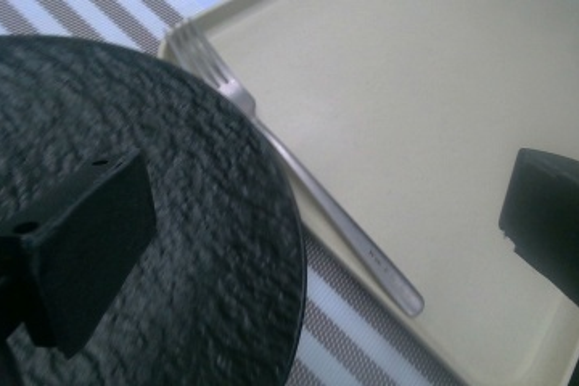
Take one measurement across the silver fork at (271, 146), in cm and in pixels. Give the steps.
True size: about 19.5 cm
Edge pixels: (174, 29), (413, 316)
Size in pixels = sqrt((413 - 174)^2 + (316 - 29)^2) = 373 px
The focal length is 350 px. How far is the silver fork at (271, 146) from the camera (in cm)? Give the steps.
Depth = focal length * true size / size in pixels = 350 * 19.5 / 373 = 18.3 cm
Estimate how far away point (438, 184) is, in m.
0.204
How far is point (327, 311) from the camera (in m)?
0.165
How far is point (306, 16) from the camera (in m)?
0.231
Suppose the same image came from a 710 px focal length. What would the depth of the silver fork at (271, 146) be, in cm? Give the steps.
Depth = focal length * true size / size in pixels = 710 * 19.5 / 373 = 37.1 cm
